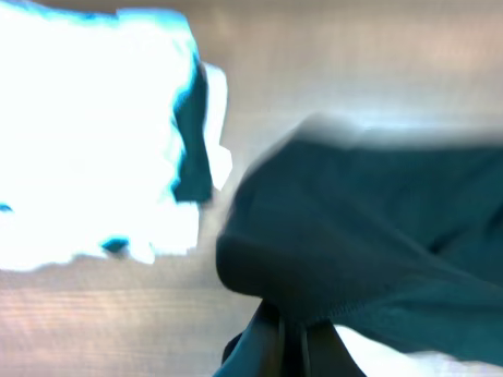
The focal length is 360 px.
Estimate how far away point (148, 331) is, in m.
0.421
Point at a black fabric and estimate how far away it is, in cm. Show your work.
Location: (378, 239)
Edges: (429, 349), (433, 149)
Span in the image = sqrt((433 - 429)^2 + (349 - 149)^2) = 200 px
Physical span: about 24.6 cm
Depth = focal length * physical span / span in the image = 360 * 24.6 / 200 = 44.3 cm
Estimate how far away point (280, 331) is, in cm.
7.1
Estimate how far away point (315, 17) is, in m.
0.503
